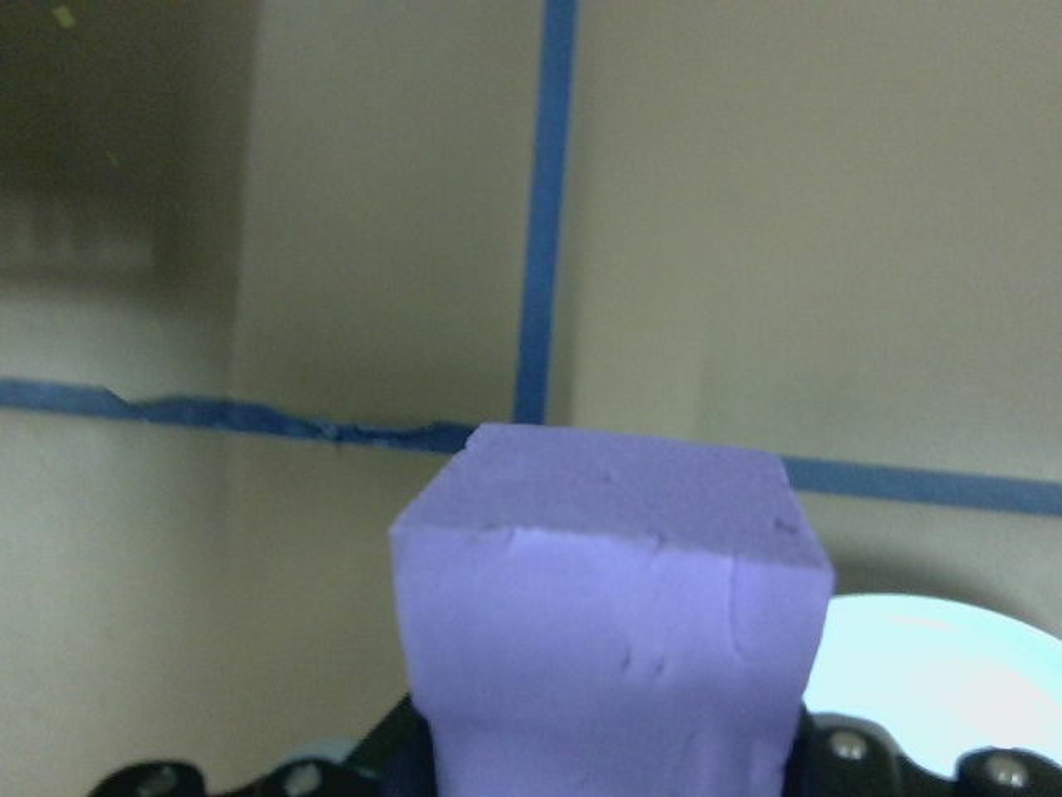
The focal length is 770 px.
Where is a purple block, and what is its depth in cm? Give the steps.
Location: (613, 615)
Opposite edges: (397, 610), (825, 610)
Size in pixels = 825 - 397 = 428 px
True size: about 6.2 cm
Depth = focal length * true size / size in pixels = 770 * 6.2 / 428 = 11.2 cm
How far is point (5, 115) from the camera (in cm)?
24.7
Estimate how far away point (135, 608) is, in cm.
25.2
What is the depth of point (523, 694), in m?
0.116
